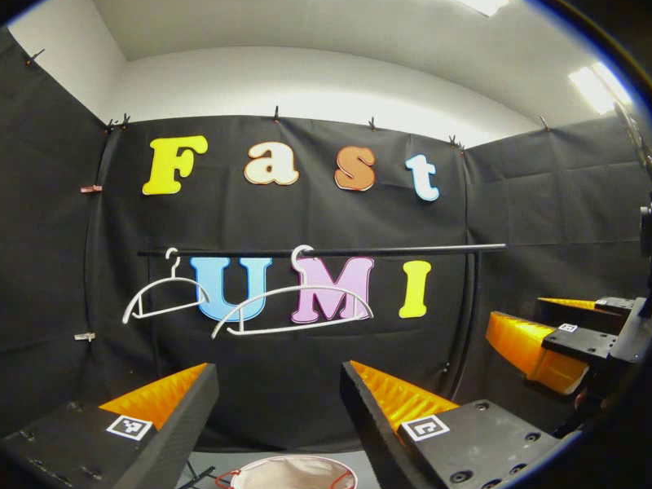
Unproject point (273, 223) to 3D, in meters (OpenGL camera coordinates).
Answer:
(-0.215, 0.098, -1.058)

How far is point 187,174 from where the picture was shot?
0.965m

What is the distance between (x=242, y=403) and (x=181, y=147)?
1366mm

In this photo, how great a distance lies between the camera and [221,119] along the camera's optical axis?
1031 millimetres

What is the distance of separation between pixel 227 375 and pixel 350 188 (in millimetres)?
1071

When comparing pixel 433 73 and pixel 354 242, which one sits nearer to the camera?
pixel 354 242

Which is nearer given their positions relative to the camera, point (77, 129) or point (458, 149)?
point (77, 129)

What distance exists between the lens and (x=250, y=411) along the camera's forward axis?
94.5cm

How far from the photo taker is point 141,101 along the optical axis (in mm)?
1183

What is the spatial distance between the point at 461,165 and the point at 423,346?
1.006m

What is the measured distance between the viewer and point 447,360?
115.3cm

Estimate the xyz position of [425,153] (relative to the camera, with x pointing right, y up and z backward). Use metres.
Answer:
(0.505, 0.495, -1.144)

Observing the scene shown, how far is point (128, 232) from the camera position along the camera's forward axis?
34.50 inches

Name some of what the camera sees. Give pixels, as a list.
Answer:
- black rail (394, 251)
- tripod-like stand (651, 226)

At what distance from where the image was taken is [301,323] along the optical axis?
3.347 feet

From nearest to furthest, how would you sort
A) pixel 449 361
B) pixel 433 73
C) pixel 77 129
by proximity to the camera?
pixel 77 129 < pixel 449 361 < pixel 433 73

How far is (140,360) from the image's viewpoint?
2.752 feet

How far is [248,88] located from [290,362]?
5.882 ft
